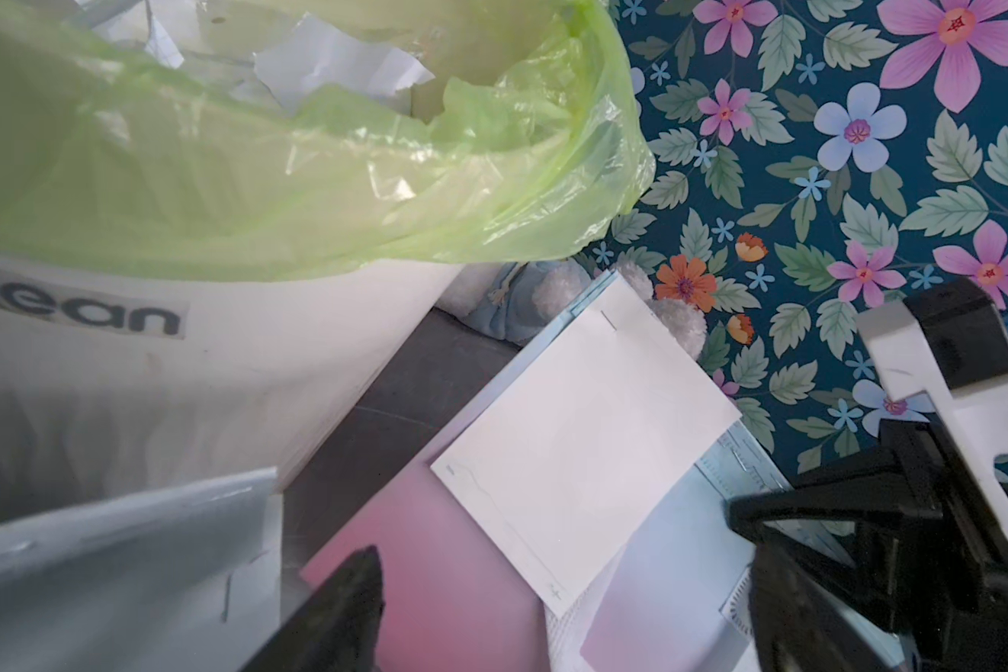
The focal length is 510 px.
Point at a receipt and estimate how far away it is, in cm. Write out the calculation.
Location: (582, 449)
Opposite edges: (494, 543), (680, 347)
Apparent span = sqrt((680 - 494)^2 + (543 - 347)^2) = 270 px
Physical span: about 11.7 cm
Distance = focal length * physical span / apparent span = 510 * 11.7 / 270 = 22.1 cm
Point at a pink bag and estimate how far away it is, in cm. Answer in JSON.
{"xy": [471, 599], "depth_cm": 21.6}
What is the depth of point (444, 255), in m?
0.154
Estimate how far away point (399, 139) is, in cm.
11.4
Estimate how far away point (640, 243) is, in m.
0.750
